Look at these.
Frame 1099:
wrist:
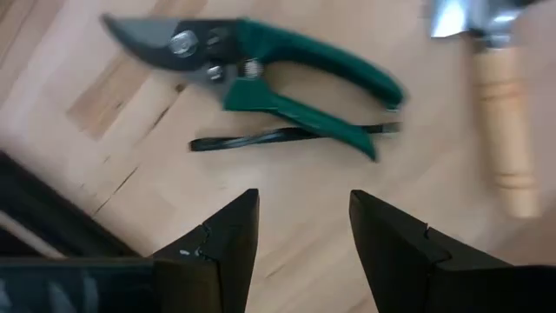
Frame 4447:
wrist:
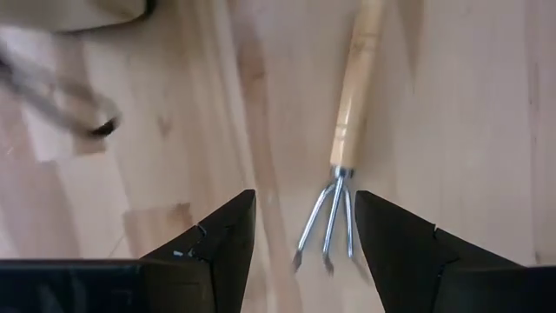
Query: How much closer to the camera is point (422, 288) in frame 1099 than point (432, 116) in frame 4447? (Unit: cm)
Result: 11.9
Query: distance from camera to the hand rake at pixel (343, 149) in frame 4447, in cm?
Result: 17.0
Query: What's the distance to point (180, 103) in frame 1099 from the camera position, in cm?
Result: 16.8
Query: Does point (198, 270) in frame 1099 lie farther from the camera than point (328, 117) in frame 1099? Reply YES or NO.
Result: NO
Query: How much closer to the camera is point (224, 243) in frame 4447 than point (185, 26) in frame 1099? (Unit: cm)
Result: 8.4
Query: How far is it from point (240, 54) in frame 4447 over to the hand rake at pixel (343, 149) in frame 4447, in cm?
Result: 8.5
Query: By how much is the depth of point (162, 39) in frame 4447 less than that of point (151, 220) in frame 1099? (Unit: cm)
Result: 2.7
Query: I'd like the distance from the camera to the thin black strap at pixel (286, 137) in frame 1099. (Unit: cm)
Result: 16.5
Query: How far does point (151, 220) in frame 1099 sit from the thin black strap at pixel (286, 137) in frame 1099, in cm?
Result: 11.3
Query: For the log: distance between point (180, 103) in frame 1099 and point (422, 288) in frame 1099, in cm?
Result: 15.3
